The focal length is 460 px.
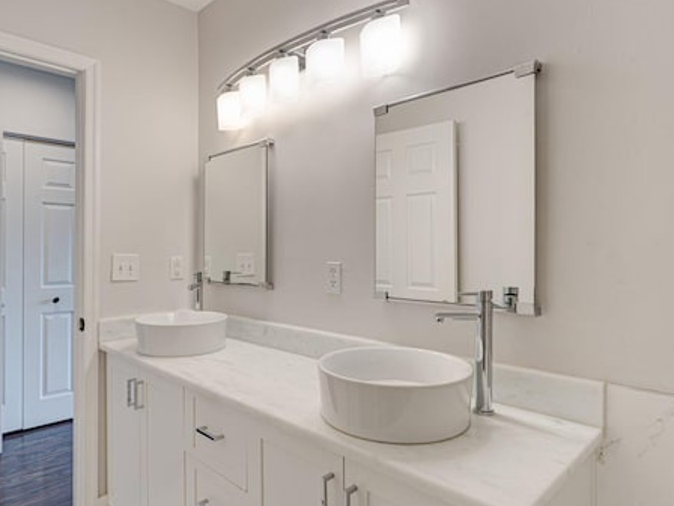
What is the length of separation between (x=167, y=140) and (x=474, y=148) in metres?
1.48

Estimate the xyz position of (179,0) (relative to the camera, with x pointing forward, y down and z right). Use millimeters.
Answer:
(2124, -1218, -763)

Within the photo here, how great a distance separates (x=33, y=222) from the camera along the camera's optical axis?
2.82 m

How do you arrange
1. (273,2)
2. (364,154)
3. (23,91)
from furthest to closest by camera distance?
(23,91) > (273,2) > (364,154)

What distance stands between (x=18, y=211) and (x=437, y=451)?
9.65 ft

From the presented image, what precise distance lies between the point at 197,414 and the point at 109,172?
45.5 inches

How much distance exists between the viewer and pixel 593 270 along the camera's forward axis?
1104mm

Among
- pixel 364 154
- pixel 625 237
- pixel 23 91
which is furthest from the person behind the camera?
pixel 23 91

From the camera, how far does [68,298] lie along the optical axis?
117 inches

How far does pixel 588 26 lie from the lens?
1.10 meters

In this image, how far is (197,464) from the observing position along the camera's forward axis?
4.53 ft

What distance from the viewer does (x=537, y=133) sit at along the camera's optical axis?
1180 millimetres

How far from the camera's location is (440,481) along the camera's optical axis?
838 millimetres

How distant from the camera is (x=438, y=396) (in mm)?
960

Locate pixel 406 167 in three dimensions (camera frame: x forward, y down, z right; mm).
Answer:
(1416, -261, 208)

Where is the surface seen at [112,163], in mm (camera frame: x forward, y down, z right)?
(1929, -395, -994)

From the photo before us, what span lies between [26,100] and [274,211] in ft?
6.67

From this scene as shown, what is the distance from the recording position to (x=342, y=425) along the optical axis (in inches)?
39.8

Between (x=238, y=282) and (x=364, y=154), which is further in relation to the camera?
(x=238, y=282)

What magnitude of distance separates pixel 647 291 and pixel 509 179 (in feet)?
1.27

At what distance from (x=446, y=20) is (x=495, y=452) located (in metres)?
1.13

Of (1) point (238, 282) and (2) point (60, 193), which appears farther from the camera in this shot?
(2) point (60, 193)
